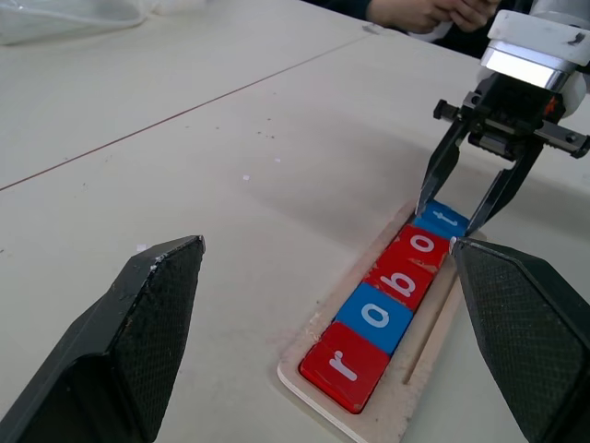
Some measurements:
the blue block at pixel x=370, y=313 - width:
3cm
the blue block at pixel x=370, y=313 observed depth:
18cm
